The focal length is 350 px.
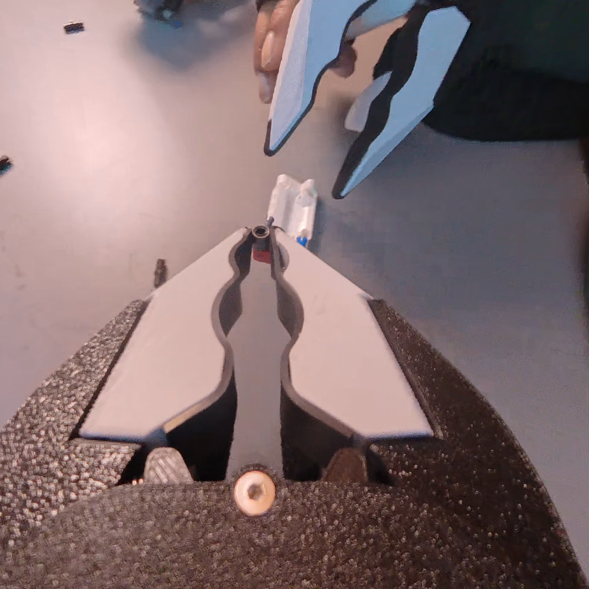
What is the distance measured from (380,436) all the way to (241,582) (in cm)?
3.3

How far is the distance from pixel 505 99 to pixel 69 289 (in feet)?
1.116

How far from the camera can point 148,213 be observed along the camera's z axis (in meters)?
0.203

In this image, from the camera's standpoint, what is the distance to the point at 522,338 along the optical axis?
8.42 inches

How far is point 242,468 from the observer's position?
15.7cm

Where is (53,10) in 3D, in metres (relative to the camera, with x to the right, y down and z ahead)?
(-0.207, -0.244, 0.268)

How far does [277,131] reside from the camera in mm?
157

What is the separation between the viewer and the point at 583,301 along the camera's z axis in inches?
9.21

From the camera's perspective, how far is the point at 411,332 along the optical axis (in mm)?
90

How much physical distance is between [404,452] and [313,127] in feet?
0.819

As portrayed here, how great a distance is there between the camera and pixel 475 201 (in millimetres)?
257

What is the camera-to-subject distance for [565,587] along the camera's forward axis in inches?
2.07

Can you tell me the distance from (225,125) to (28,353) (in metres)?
0.192

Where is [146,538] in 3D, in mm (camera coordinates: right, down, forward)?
(-20, 33, 48)

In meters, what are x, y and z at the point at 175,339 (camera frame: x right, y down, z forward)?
(-0.029, 0.010, 0.083)

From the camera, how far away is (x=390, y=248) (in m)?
0.225

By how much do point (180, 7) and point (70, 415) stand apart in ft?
1.246
